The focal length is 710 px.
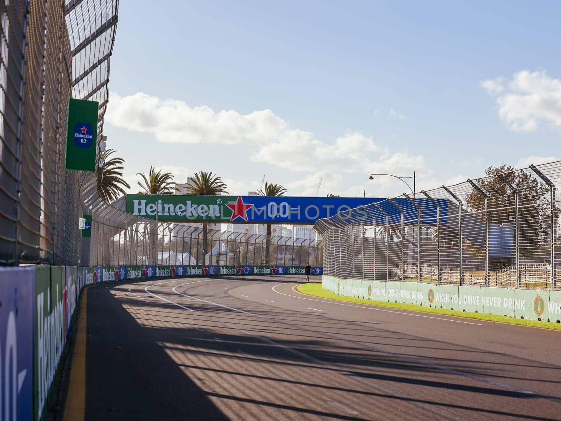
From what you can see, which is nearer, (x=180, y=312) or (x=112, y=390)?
(x=112, y=390)

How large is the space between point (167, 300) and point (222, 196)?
41271mm

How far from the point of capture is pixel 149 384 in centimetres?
720

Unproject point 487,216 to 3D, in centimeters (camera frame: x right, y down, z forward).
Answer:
(576, 17, 1975)

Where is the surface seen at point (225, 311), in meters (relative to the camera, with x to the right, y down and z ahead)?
(-1.42, 2.58, 18.15)

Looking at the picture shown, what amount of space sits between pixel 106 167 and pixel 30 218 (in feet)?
171

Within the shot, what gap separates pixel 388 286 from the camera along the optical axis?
1022 inches

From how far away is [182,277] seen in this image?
179 feet

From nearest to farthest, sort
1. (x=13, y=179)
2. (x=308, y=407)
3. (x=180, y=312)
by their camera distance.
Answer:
(x=13, y=179), (x=308, y=407), (x=180, y=312)

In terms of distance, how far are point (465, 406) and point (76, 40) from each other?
37.1 ft

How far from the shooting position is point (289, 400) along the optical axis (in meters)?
6.48

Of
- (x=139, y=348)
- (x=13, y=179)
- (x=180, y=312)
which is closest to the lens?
(x=13, y=179)

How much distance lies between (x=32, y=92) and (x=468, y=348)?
7.94 meters

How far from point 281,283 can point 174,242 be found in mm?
13184

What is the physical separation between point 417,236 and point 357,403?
18.6m

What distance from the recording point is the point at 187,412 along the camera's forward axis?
5.92 meters

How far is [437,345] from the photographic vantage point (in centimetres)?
1115

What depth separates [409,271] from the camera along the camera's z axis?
2521 cm

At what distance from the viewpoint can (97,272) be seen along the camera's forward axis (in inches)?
1412

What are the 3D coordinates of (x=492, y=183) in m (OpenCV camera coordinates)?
(5.78, -0.74, 19.34)

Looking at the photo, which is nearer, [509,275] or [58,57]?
[58,57]

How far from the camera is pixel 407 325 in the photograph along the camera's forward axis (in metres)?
15.0

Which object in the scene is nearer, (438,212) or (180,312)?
(180,312)
